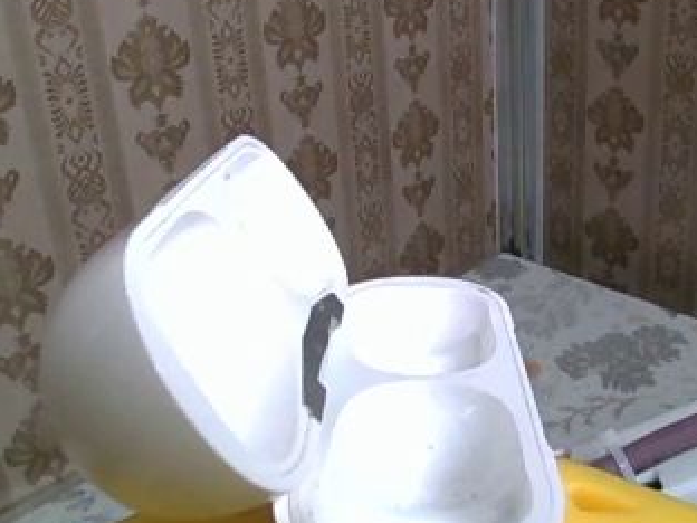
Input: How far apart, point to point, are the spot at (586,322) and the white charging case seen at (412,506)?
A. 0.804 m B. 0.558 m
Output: A
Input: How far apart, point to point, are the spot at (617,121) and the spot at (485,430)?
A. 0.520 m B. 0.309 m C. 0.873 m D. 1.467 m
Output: C
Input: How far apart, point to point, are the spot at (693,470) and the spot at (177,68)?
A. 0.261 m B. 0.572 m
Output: B
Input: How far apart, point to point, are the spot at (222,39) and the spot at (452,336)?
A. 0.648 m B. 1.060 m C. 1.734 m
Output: A
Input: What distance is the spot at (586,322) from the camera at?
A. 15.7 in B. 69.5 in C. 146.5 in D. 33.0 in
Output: D
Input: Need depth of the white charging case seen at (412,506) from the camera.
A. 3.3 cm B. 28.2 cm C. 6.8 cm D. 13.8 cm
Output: C
